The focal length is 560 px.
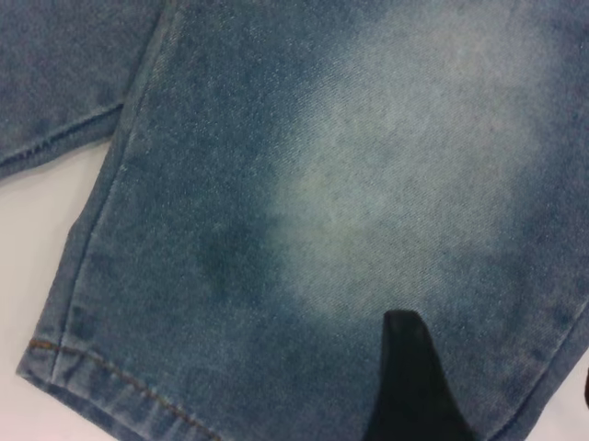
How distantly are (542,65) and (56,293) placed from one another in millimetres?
234

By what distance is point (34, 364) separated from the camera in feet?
0.792

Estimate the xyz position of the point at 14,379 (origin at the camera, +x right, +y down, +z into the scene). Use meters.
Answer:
(-0.124, 0.067, 0.247)

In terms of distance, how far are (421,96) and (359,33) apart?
39 millimetres

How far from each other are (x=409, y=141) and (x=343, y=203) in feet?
0.133

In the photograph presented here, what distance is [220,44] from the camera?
0.792 feet

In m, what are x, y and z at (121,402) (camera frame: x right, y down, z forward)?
(-0.078, 0.077, 0.247)

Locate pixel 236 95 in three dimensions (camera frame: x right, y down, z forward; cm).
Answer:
(-2.7, -5.7, 24.2)

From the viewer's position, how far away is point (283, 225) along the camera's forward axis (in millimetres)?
244

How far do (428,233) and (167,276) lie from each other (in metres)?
0.115

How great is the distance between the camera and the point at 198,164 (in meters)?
0.242

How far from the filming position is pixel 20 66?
0.244 metres

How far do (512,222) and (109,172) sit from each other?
17.6 centimetres

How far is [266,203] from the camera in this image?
0.244 m

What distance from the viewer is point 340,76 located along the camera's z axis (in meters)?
0.247

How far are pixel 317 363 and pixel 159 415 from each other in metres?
0.073

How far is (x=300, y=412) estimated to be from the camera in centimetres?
25.2

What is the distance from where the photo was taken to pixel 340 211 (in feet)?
0.809
